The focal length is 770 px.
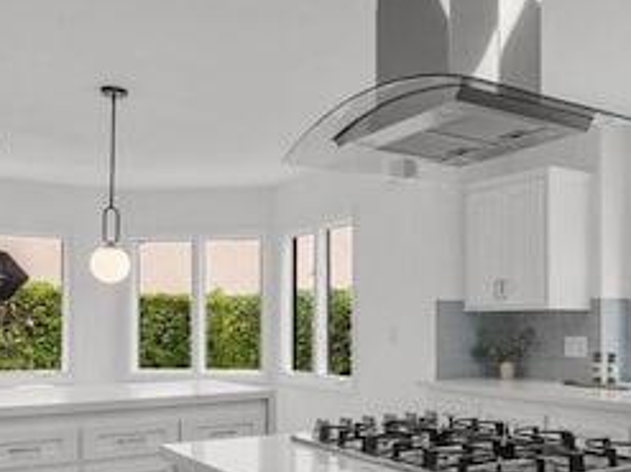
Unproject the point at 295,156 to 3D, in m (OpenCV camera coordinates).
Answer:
(-0.04, -0.23, 2.44)

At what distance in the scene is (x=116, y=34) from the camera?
3394 millimetres

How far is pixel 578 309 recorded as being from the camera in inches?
166

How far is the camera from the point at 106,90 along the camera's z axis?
13.6 ft

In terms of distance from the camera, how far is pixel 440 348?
4581 millimetres

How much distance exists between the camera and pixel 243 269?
6.98 meters

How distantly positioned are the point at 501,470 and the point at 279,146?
3844 mm

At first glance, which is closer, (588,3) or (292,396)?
(588,3)

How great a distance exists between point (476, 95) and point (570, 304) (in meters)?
2.62

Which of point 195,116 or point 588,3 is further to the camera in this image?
point 195,116

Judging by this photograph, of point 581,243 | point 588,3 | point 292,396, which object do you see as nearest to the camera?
point 588,3

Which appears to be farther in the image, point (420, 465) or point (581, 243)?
point (581, 243)

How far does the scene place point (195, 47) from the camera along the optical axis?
3498mm

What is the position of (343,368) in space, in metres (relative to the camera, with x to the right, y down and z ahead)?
(0.24, 1.01, 5.80)

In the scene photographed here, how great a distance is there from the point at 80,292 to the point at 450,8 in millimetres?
5520

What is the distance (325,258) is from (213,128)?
164 centimetres

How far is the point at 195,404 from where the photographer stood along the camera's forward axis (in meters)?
3.96

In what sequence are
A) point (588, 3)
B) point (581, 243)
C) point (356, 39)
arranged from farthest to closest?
point (581, 243) > point (356, 39) > point (588, 3)

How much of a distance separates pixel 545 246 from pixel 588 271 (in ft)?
1.18

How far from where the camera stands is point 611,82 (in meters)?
3.63

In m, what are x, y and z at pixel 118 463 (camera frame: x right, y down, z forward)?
(-0.90, 1.09, 3.74)

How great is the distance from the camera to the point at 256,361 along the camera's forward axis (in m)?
6.84

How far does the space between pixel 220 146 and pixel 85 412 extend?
2210 millimetres
